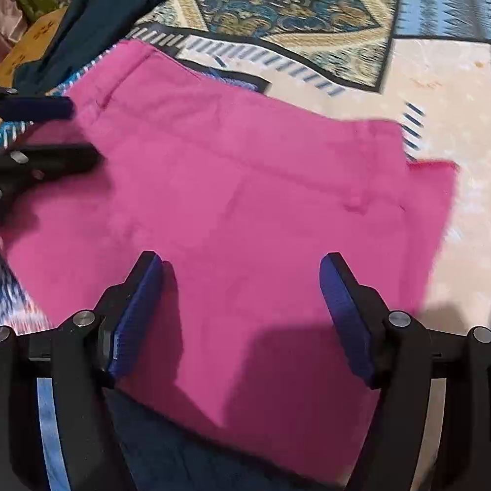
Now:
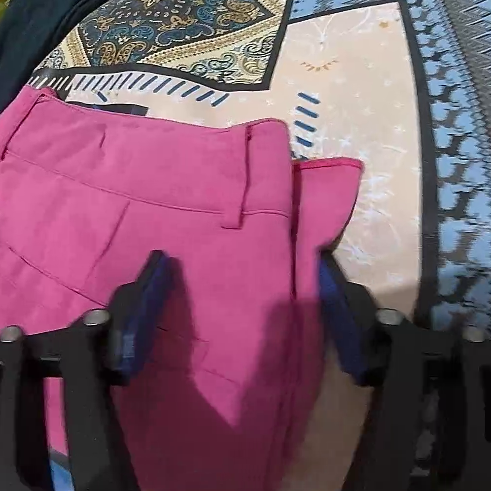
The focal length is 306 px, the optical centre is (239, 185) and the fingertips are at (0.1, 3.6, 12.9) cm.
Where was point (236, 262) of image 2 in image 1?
[360, 241]
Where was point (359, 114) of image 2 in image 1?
[459, 134]
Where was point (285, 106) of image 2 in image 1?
[396, 112]
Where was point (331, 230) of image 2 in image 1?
[439, 220]
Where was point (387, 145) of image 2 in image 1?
[481, 163]
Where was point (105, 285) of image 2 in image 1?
[226, 251]
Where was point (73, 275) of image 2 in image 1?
[190, 236]
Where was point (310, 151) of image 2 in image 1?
[417, 153]
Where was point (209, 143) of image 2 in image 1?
[333, 130]
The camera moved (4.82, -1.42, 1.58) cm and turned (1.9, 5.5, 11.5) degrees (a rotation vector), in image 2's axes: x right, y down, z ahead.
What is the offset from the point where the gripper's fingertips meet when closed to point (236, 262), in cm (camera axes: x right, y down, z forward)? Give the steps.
In image 1: (360, 241)
Lens distortion: too large to triangulate
Estimated depth ≈ 11.2 cm
Right of the camera = (x - centre x) × depth / focal length = (236 - 239) × 11.2 / 306 = -0.1 cm
Down from the camera = (y - centre y) × depth / focal length = (262 - 185) × 11.2 / 306 = 2.8 cm
Offset = (right, down, depth) - fingertips = (-0.1, 2.8, 11.2) - (0.1, 3.6, 12.9) = (-0.2, -0.8, -1.7) cm
Between the fingers? maybe
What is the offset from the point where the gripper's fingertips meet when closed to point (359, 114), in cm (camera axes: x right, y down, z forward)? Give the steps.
In image 1: (459, 134)
Lens distortion: too large to triangulate
Estimated depth ≈ 14.4 cm
Right of the camera ≈ 6.1 cm
Down from the camera ≈ -3.6 cm
Offset = (right, down, depth) - fingertips = (6.1, -3.6, 14.4) - (0.1, 3.6, 12.9) = (6.0, -7.2, 1.5) cm
Between the fingers? no
